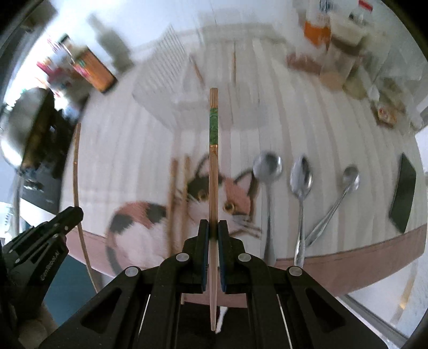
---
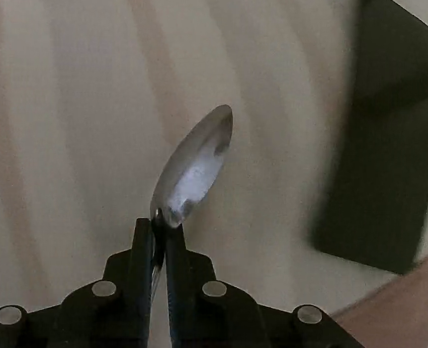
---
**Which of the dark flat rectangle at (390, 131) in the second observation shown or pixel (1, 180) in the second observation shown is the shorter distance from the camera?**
pixel (1, 180) in the second observation shown

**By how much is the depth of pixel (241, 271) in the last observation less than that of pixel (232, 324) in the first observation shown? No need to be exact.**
7 cm

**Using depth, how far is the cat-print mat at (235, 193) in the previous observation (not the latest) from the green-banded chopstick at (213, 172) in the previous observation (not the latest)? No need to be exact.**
12 cm

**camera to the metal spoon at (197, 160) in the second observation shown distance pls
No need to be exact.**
12 cm

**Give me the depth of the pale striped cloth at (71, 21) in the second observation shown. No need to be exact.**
13 cm

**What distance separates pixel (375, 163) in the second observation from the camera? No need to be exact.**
14 cm

